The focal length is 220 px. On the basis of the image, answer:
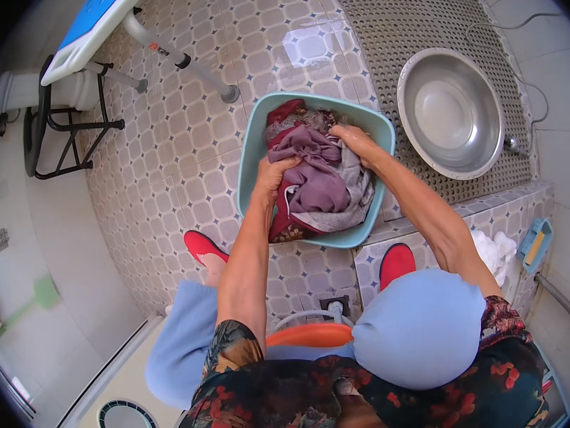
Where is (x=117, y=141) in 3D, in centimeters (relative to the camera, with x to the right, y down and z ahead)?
(-67.4, -29.3, 65.1)

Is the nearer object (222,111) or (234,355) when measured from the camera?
(234,355)

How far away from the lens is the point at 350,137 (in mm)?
396

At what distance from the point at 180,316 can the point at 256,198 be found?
0.983 feet

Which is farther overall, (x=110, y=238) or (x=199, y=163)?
(x=110, y=238)

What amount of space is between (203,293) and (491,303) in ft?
1.732

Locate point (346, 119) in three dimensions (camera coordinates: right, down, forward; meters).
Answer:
(0.136, -0.212, 0.445)

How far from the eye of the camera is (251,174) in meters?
0.496

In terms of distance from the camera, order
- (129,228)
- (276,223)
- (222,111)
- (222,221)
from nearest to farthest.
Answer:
1. (276,223)
2. (222,111)
3. (222,221)
4. (129,228)

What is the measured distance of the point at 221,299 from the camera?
0.327 metres

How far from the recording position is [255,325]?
28.9 cm

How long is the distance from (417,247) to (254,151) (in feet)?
1.479

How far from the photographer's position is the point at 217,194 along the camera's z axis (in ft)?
2.081

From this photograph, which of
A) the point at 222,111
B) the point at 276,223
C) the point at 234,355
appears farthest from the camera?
the point at 222,111

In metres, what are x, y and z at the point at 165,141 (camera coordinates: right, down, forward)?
(-0.392, -0.237, 0.613)

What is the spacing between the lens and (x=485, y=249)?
0.358 meters

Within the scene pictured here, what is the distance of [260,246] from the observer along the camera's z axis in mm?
392

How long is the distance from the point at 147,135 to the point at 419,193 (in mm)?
800

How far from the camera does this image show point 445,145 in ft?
1.398

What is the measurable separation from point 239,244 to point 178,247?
452 millimetres

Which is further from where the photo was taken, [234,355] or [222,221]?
[222,221]

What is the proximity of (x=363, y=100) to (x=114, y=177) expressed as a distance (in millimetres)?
940

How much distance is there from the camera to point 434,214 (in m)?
0.285
